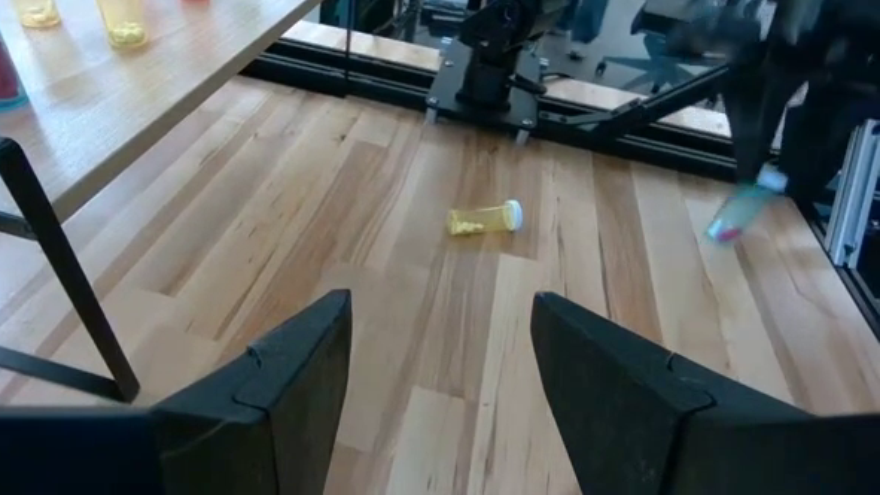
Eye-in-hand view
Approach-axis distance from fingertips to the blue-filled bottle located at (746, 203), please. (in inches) About 11.3 inches along the axis.
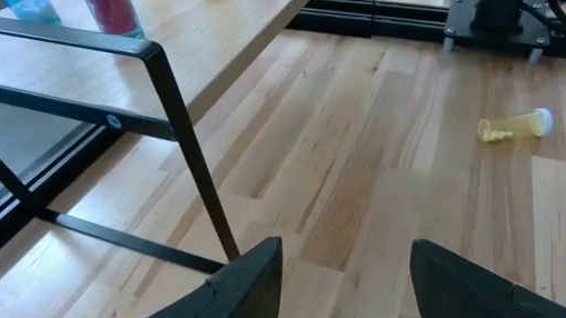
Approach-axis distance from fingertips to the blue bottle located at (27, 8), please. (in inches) About 5.6 inches along the axis.
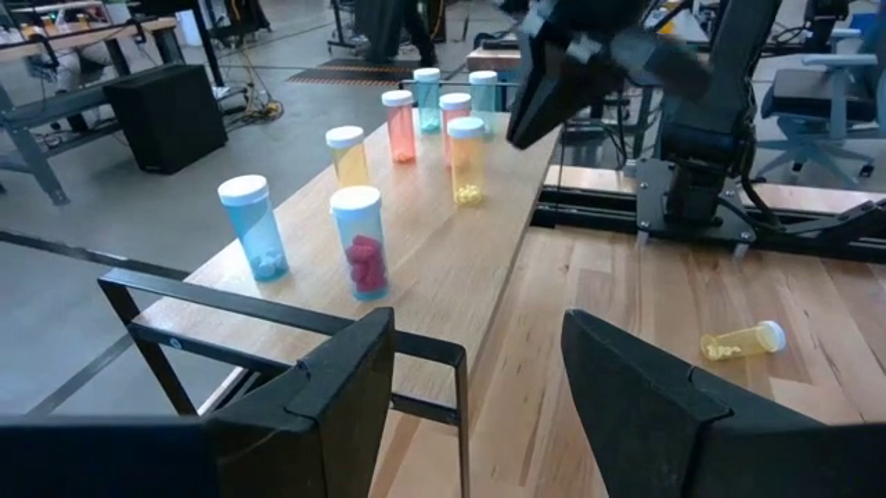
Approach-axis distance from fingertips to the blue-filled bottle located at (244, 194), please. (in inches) About 5.6 inches along the axis.
